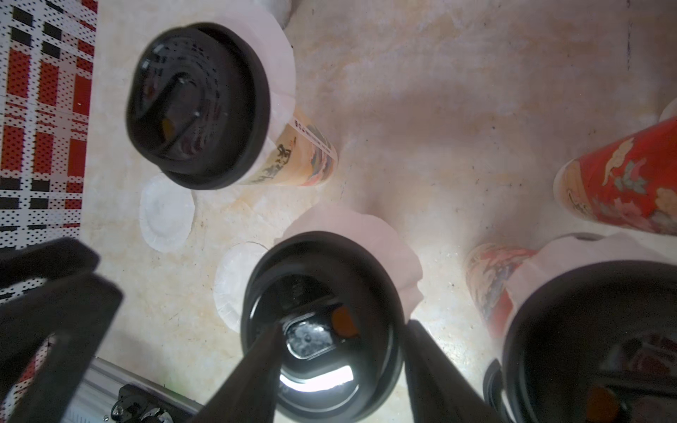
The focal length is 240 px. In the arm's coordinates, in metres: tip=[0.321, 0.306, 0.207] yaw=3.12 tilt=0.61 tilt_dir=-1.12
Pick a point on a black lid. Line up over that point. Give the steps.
Black lid: pixel (323, 329)
Where the gripper would land: (350, 331)
Gap right in the image ≈ -0.013 m
Gap up in the image ≈ -0.001 m
Image right, in the arm's axes = (cos(yaw), sin(yaw)) = (cos(3.12), sin(3.12)) = (-1.000, 0.022)
Image up, in the arm's axes = (-sin(yaw), cos(yaw)) = (-0.022, -1.000)
Move = gap right · image right + gap up · image up = -0.013 · (-1.000, 0.022) + (-0.001) · (-0.022, -1.000) = (0.013, 0.001) m
New position = tip + move = (0.321, 0.306) + (0.013, 0.001) = (0.334, 0.307) m
Distance to move = √(0.013² + 0.001²) = 0.013 m
Lined up to begin with (within 0.02 m)? 0.013 < 0.02, so yes
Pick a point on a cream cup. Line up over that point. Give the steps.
Cream cup: pixel (304, 153)
Where the gripper would land: (350, 331)
Gap right in the image ≈ -0.060 m
Gap up in the image ≈ 0.101 m
Image right, in the arm's axes = (cos(yaw), sin(yaw)) = (cos(3.12), sin(3.12)) = (-1.000, 0.022)
Image up, in the arm's axes = (-sin(yaw), cos(yaw)) = (-0.022, -1.000)
Move = gap right · image right + gap up · image up = -0.060 · (-1.000, 0.022) + 0.101 · (-0.022, -1.000) = (0.058, -0.102) m
New position = tip + move = (0.321, 0.306) + (0.058, -0.102) = (0.379, 0.204) m
Distance to move = √(0.058² + (-0.102)²) = 0.117 m
Lined up to begin with (within 0.02 m)? 0.117 ≥ 0.02, so no
